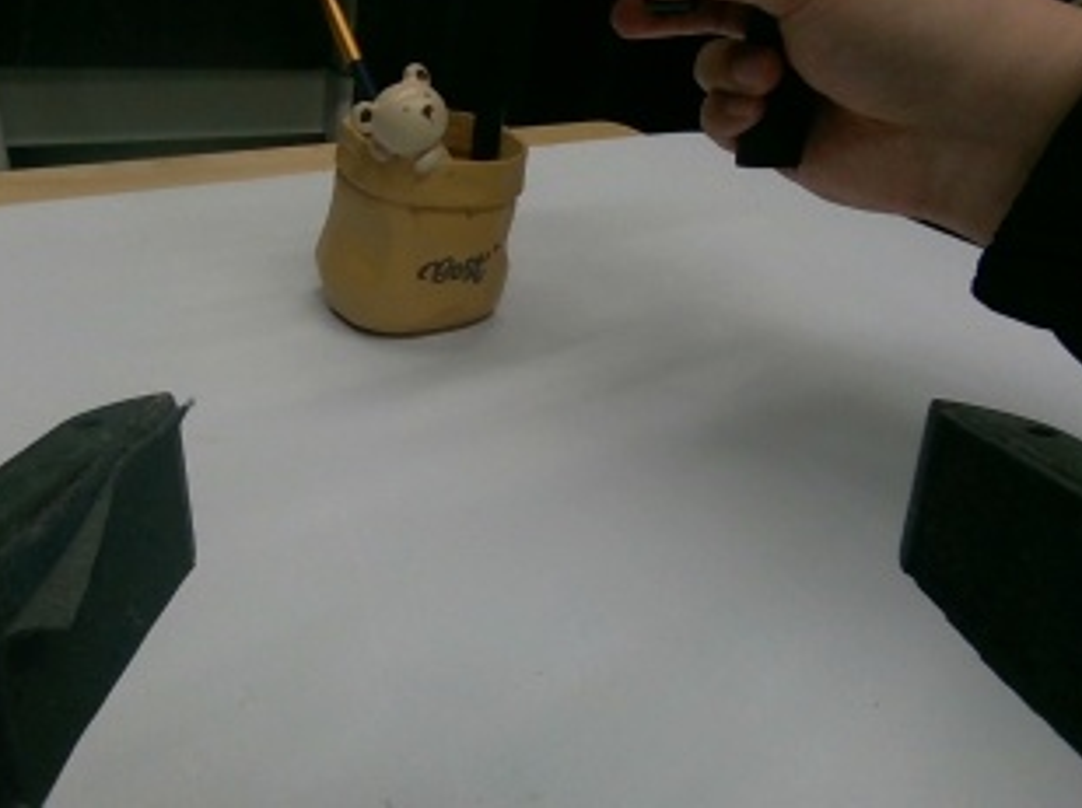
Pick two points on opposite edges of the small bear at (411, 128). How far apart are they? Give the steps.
True span ~ 3.1 cm
Endpoints: (385, 92), (437, 162)
Span in pixels = sqrt((437 - 385)**2 + (162 - 92)**2) = 87 px
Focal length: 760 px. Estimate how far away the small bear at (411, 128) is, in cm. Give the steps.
Distance = focal length * true span / span in pixels = 760 * 3.1 / 87 = 27.1 cm
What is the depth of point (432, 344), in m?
0.324
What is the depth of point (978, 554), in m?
0.079
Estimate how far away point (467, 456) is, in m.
0.267
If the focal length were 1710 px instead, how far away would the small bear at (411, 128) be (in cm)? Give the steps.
Distance = focal length * true span / span in pixels = 1710 * 3.1 / 87 = 60.9 cm
